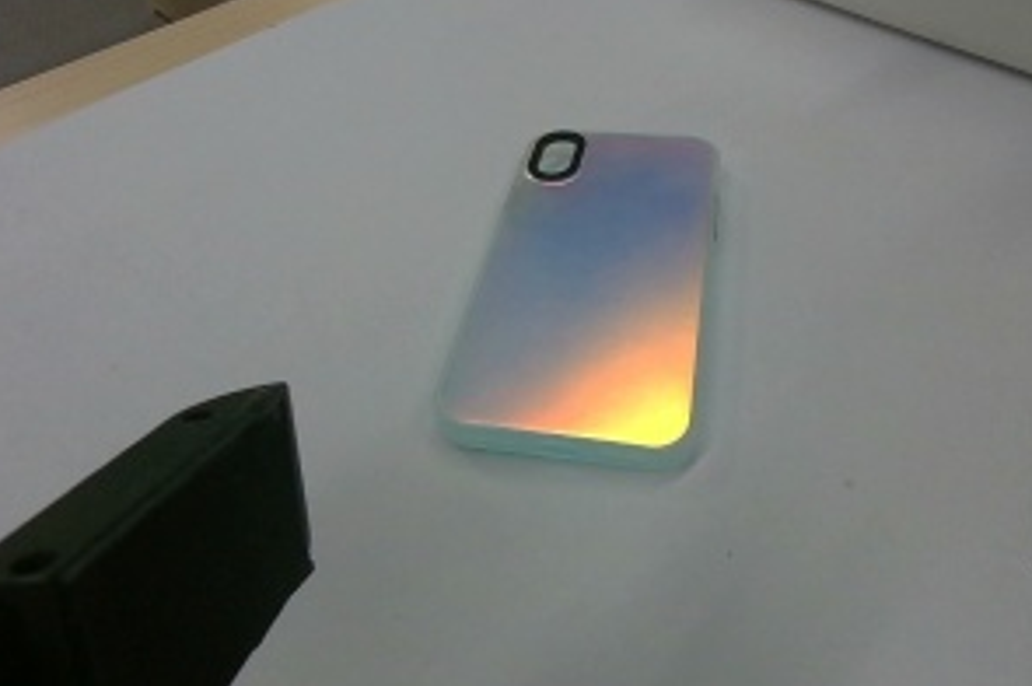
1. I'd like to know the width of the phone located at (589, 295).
around 7.6 centimetres
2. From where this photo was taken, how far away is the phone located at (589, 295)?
around 25.0 centimetres
